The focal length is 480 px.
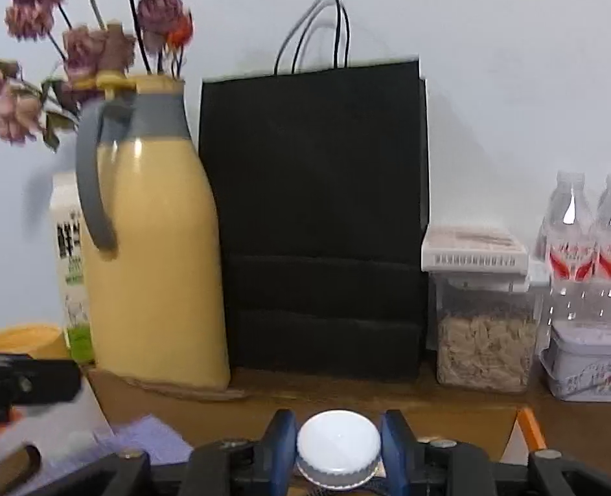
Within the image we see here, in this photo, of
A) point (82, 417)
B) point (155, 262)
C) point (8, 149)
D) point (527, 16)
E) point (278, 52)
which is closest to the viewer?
point (82, 417)

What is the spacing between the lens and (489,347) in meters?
0.44

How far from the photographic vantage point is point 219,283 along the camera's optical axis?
0.47m

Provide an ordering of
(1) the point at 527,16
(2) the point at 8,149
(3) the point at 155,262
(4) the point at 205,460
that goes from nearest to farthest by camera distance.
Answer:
1. (4) the point at 205,460
2. (3) the point at 155,262
3. (1) the point at 527,16
4. (2) the point at 8,149

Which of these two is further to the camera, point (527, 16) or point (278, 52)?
point (278, 52)

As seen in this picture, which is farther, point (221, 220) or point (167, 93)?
point (221, 220)

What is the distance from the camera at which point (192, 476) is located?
78 millimetres

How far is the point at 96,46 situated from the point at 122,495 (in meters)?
0.49

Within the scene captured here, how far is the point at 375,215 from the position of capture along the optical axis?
1.550 feet

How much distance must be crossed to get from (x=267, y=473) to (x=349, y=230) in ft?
1.33

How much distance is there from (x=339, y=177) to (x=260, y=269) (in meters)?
0.13

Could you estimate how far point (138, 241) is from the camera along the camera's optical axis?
398 mm

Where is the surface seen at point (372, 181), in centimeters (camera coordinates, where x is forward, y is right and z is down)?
(46.9, 6.5, -6.6)

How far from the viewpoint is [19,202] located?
0.79 metres

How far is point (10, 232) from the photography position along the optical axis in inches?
31.96

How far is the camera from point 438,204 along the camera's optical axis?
564 mm

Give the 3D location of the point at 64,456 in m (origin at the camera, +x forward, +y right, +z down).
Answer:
(0.251, -0.152, 0.123)

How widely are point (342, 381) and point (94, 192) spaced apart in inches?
12.20

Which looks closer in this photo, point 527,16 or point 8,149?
point 527,16

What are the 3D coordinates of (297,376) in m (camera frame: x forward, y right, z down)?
(0.510, -0.009, 0.139)

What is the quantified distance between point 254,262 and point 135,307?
158mm

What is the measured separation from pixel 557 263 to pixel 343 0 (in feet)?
1.35

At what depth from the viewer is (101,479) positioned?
77mm
